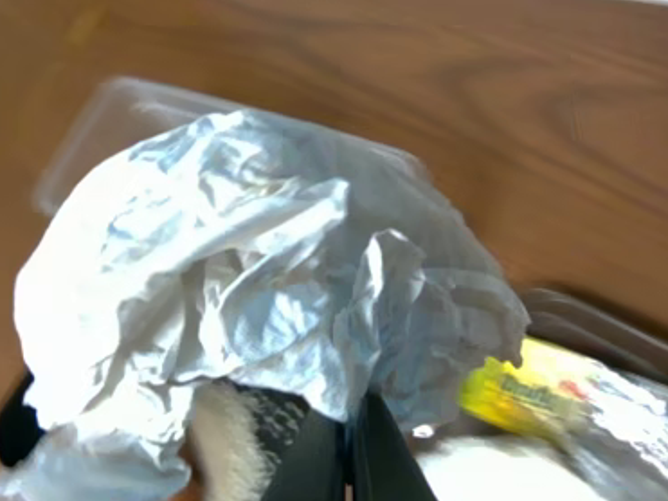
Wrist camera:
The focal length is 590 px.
**Question:** camera to pixel x=0, y=199 distance pls
Report lengths in meters. Round it. Reply in plain English.
**Answer:** Roughly 0.69m from the viewpoint.

**Question:** Which is closer to the camera if you compare pixel x=607, y=146 and pixel x=256, y=26? Reply in plain English.
**Answer:** Pixel x=607, y=146 is the nearer one.

**Question:** What's the camera depth reading for pixel x=328, y=447? Report lengths in meters. Round it. Reply in plain English.
**Answer:** Depth: 0.07m.

**Question:** quick check: pixel x=537, y=455 or pixel x=591, y=188 closer to cam? Reply in plain English.
**Answer:** It's pixel x=537, y=455.

**Question:** what is distance of pixel x=586, y=101 to the camera
Report lengths in meters. Round it. Reply in plain English.
**Answer:** 0.41m.

**Question:** Estimate how far pixel x=607, y=146 lies from pixel x=0, y=199 in the physical scene. Report lengths in meters. Round it. Reply in plain English.
**Answer:** I'd say 0.65m.

